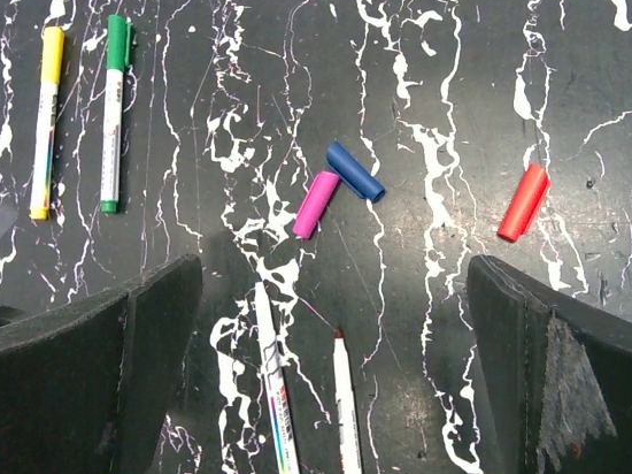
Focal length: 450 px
Q: Getting the red cap at pixel (530, 197) to the magenta cap at pixel (325, 184) means moving it which way on screen, right or left?
A: left
Q: Please say whether the blue cap at pixel (340, 161) appears left or right of the red cap at pixel (530, 197) in the photo.
A: left
Q: moving the gripper 0.2 metres forward: do the fingertips end up short of the magenta cap at pixel (325, 184)?
A: no
